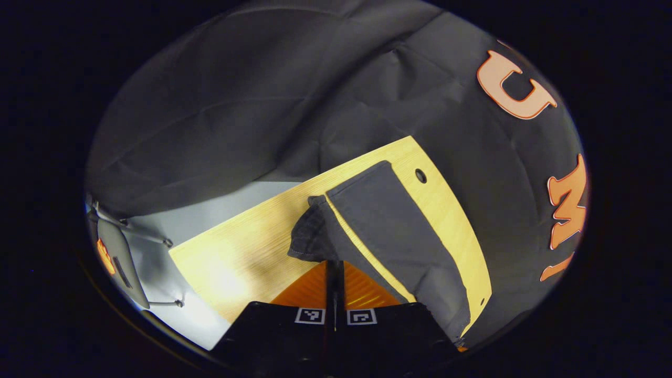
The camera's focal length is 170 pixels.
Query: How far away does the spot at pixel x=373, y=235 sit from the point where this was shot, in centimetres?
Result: The spot at pixel x=373, y=235 sits about 29.7 centimetres away.
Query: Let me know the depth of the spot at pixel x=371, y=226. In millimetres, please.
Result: Its depth is about 303 millimetres.
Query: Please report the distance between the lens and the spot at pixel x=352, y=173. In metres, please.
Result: It's roughly 0.330 metres from the lens.
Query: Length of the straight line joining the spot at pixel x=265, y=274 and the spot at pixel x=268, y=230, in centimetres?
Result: Best guess: 7.4 centimetres.
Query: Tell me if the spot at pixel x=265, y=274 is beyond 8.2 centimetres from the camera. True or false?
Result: true
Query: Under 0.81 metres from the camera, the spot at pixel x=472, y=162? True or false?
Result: true
